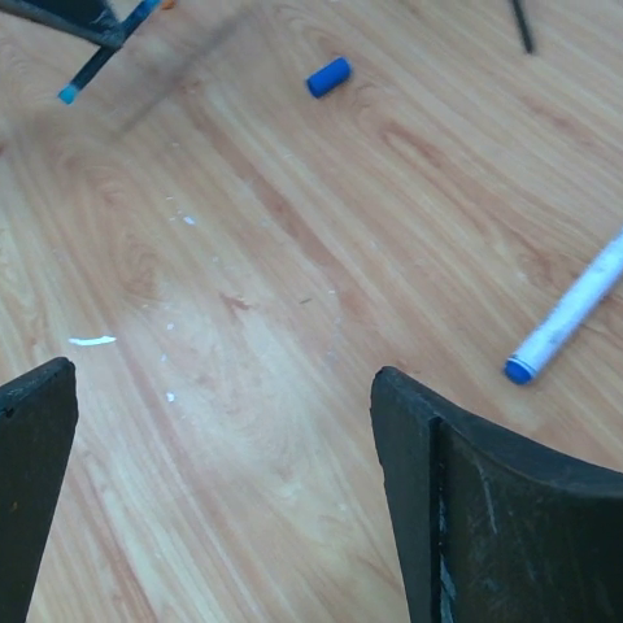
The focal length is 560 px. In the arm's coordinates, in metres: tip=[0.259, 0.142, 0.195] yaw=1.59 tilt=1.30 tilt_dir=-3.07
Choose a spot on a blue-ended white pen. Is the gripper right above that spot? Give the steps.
Blue-ended white pen: at (592, 286)
Going straight down, the gripper lands at: (299, 469)
Error right in the picture ≈ 0.165 m
Error up in the picture ≈ 0.089 m
Picture right, in the arm's axes = (cos(yaw), sin(yaw)) = (cos(1.59), sin(1.59)) = (-0.019, 1.000)
Picture up, in the arm's axes = (-sin(yaw), cos(yaw)) = (-1.000, -0.019)
Move = error right × picture right + error up × picture up = 0.165 × (-0.019, 1.000) + 0.089 × (-1.000, -0.019) = (-0.092, 0.163) m
Goal = tip + move = (0.259, 0.142) + (-0.092, 0.163) = (0.167, 0.305) m
Length of the move = √((-0.092)² + 0.163²) = 0.187 m
Lined up (within 0.02 m)? 0.187 ≥ 0.02, so no
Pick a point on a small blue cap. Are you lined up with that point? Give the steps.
Small blue cap: at (332, 74)
Going straight down, the gripper lands at: (299, 469)
Error right in the picture ≈ 0.036 m
Error up in the picture ≈ 0.269 m
Picture right, in the arm's axes = (cos(yaw), sin(yaw)) = (cos(1.59), sin(1.59)) = (-0.019, 1.000)
Picture up, in the arm's axes = (-sin(yaw), cos(yaw)) = (-1.000, -0.019)
Move = error right × picture right + error up × picture up = 0.036 × (-0.019, 1.000) + 0.269 × (-1.000, -0.019) = (-0.270, 0.031) m
Goal = tip + move = (0.259, 0.142) + (-0.270, 0.031) = (-0.011, 0.173) m
Length of the move = √((-0.270)² + 0.031²) = 0.272 m
Lined up (within 0.02 m)? 0.272 ≥ 0.02, so no
